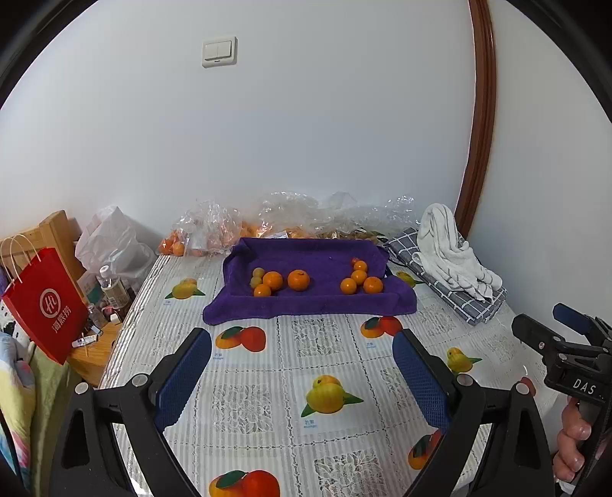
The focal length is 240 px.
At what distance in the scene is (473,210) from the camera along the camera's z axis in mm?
645

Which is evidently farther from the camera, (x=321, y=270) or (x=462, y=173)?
(x=462, y=173)

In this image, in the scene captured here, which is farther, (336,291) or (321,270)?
(321,270)

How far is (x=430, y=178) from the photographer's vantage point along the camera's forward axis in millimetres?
634

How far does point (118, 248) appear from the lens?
492 mm

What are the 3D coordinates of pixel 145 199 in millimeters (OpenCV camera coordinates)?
(-476, -198, 579)

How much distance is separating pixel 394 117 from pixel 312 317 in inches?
22.31

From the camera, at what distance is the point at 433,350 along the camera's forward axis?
347 mm

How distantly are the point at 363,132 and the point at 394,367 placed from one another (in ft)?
1.844

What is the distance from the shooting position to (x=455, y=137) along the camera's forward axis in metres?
0.554

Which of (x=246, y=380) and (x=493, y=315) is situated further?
(x=493, y=315)

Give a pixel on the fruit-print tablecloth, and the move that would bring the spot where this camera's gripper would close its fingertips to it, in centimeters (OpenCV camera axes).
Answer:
(267, 386), offset (-4.8, 13.5, 16.4)

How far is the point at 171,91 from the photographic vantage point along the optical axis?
16.45 inches

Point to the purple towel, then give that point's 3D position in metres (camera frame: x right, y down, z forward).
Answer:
(314, 301), at (0.021, 0.064, 0.402)

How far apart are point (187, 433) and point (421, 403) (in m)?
0.292

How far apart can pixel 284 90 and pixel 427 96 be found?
41.2 cm

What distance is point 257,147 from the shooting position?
549 mm

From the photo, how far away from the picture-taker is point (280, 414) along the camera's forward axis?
0.855 ft

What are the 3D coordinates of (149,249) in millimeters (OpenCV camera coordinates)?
(-476, -49, 622)
